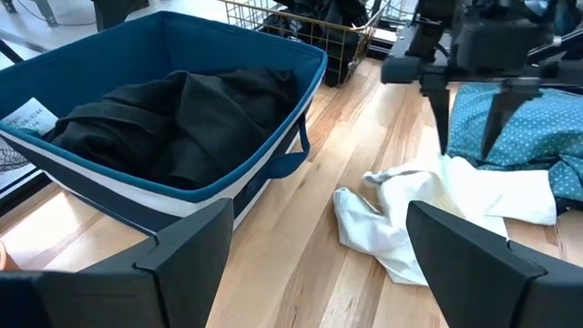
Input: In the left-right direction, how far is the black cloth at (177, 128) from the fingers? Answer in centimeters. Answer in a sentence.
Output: To line the gripper up with the black cloth at (177, 128), it needs to move 14.7 cm to the left.
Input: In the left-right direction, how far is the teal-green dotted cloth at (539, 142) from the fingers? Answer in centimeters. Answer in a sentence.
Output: To line the gripper up with the teal-green dotted cloth at (539, 142), it needs to move 33.2 cm to the right.
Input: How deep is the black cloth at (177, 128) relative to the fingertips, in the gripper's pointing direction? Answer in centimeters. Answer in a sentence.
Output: Ignoring sideways offset, the black cloth at (177, 128) is ahead of the fingertips along the tool axis by 24.3 cm.
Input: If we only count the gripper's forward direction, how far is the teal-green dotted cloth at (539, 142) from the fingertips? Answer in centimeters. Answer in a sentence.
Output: The teal-green dotted cloth at (539, 142) lies ahead of the gripper tips, along the gripper axis, by 29.8 cm.
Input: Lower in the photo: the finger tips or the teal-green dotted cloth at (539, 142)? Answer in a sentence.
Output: The finger tips are lower in the photo.
